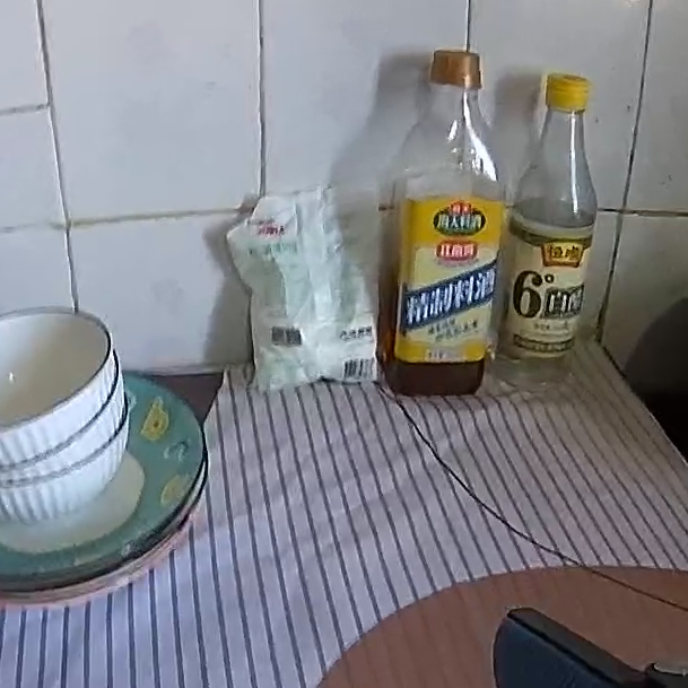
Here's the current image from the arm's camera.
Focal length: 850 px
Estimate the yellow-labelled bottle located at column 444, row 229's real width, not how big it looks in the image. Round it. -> 8 cm
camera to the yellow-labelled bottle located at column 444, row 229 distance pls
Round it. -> 57 cm
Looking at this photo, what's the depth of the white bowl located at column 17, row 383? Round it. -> 49 cm
